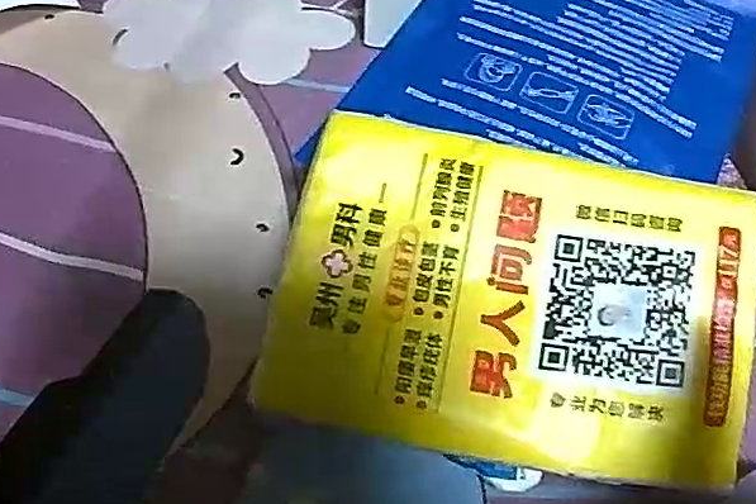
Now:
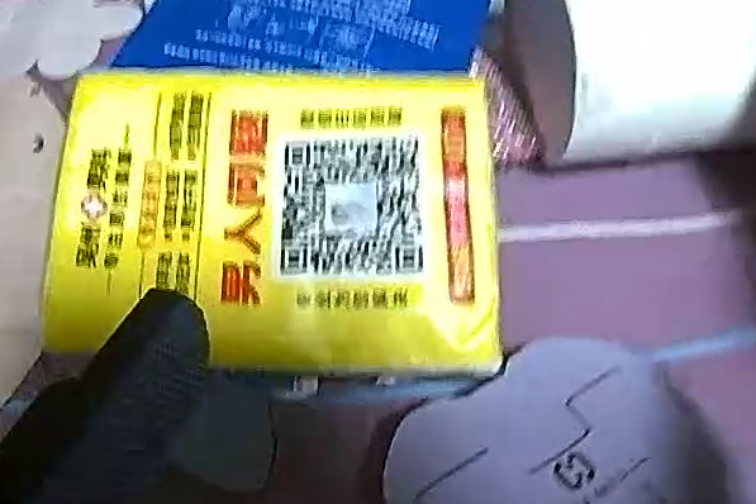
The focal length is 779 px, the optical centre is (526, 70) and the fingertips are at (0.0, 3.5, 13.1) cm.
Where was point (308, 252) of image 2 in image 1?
[569, 352]
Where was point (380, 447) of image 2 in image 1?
out of view
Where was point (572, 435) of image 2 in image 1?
out of view
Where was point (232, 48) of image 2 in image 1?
[483, 105]
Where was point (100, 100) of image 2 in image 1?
[355, 148]
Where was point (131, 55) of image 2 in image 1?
[370, 91]
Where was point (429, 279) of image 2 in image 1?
[688, 397]
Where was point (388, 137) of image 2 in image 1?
[665, 245]
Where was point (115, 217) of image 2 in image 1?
[360, 279]
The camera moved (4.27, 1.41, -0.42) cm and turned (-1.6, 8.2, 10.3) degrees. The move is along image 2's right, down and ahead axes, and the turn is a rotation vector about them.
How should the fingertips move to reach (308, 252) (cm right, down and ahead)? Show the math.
Same point in image 1: (569, 352)
Lens distortion: too large to triangulate
Depth: about 15.6 cm
Right of the camera: about -4.6 cm
Down from the camera: about 3.8 cm
From the fingertips = (right, down, depth) - fingertips = (-4.6, 3.8, 15.6) - (0.0, 3.5, 13.1) = (-4.6, 0.3, 2.5) cm
Between the fingers? no
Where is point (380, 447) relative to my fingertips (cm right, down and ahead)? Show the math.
Same point in image 1: out of view, so can't triangulate
Depth: about 15.2 cm
Right of the camera: about -3.2 cm
Down from the camera: about 8.1 cm
From the fingertips = (right, down, depth) - fingertips = (-3.2, 8.1, 15.2) - (0.0, 3.5, 13.1) = (-3.2, 4.6, 2.1) cm
Between the fingers? no
